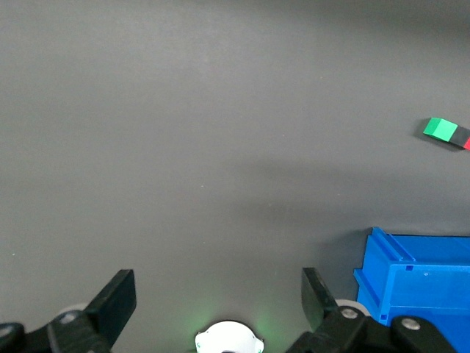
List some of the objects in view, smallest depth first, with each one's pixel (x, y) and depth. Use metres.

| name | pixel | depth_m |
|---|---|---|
| green black red block | [438, 128] | 0.550 |
| blue plastic bin | [427, 277] | 0.682 |

